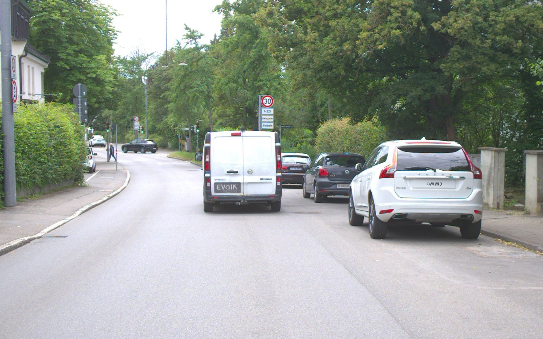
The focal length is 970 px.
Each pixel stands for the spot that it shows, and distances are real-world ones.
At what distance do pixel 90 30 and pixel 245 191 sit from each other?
4577cm

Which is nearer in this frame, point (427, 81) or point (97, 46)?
point (427, 81)

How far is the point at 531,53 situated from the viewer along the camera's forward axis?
26233 mm

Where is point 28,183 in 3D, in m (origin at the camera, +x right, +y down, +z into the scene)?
(-6.60, 0.49, 26.57)

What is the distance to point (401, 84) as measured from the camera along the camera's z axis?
28.1 meters

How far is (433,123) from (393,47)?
13.4 feet

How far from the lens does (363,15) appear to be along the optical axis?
2736cm

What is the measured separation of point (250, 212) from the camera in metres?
22.7

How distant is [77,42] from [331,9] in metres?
33.6

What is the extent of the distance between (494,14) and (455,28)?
116 centimetres

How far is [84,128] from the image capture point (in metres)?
36.5

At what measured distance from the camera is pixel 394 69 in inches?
1157

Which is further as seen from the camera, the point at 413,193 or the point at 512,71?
the point at 512,71

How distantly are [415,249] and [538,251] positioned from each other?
181 cm

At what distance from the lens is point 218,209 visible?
2259 cm

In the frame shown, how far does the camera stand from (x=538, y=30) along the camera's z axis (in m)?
25.4

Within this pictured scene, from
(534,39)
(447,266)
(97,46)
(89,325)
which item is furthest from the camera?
(97,46)

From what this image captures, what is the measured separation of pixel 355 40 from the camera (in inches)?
1096

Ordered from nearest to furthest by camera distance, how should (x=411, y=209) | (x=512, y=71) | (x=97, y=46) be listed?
(x=411, y=209), (x=512, y=71), (x=97, y=46)

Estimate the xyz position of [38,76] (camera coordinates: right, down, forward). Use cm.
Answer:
(-1203, -466, 5053)

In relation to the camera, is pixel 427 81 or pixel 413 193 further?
pixel 427 81

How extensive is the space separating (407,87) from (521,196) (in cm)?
526

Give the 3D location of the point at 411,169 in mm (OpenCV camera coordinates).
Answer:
(2296, 62, 15646)
